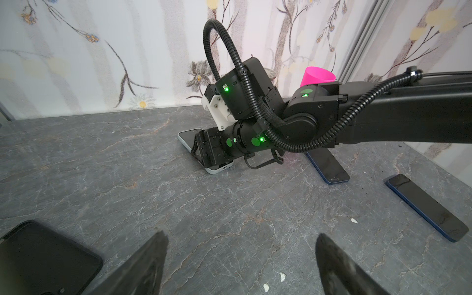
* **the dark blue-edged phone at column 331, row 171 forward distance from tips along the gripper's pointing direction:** 28cm.
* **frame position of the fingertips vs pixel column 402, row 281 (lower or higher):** Higher.
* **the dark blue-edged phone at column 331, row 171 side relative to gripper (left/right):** Right.
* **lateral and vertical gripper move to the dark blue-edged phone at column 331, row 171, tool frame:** 23cm right, 15cm down.
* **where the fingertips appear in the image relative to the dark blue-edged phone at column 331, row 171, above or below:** Below.
